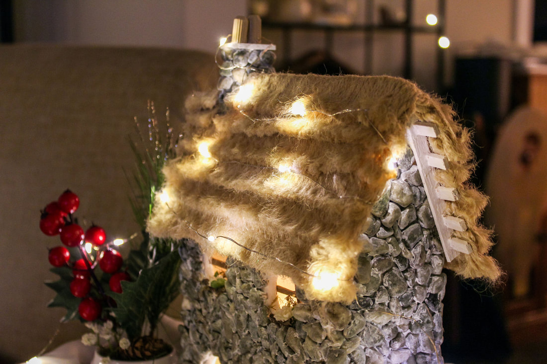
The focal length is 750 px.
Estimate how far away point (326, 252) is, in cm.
32.9
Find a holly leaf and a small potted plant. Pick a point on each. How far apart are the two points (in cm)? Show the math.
Holly leaf: at (147, 295), depth ≈ 43.0 cm
Small potted plant: at (112, 273), depth ≈ 44.1 cm
Offset across the image ≈ 2.5 cm
Depth offset = 44.1 − 43.0 = 1.1 cm
Total distance = √(offset across the image² + depth offset²) = √(2.5² + 1.1²) = 2.7 cm
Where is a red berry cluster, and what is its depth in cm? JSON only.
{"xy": [85, 264], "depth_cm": 43.4}
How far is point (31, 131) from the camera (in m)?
0.583
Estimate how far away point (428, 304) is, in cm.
36.6
